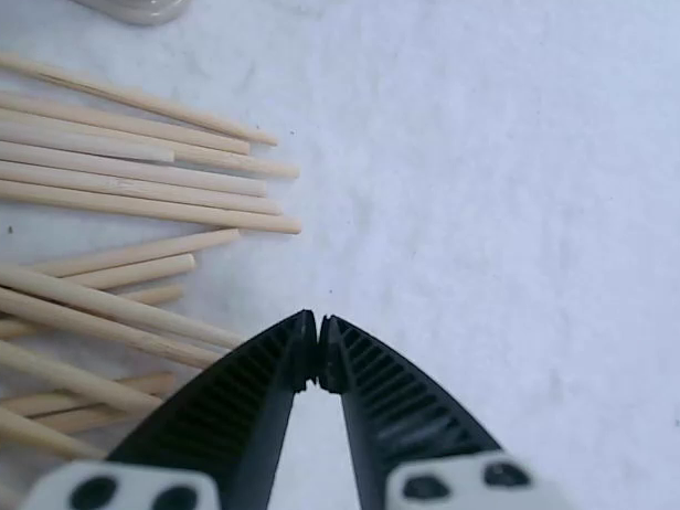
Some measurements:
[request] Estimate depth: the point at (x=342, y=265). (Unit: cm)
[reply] It's about 17.0 cm away.
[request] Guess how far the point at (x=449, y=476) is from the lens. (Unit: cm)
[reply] 7.6 cm or so.
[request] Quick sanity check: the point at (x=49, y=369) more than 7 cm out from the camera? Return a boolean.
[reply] true
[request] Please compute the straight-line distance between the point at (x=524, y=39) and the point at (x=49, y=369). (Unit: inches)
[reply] approx 8.7 in
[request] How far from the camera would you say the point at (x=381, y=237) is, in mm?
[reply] Estimated at 177 mm.
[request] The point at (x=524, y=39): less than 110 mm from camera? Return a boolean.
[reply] false
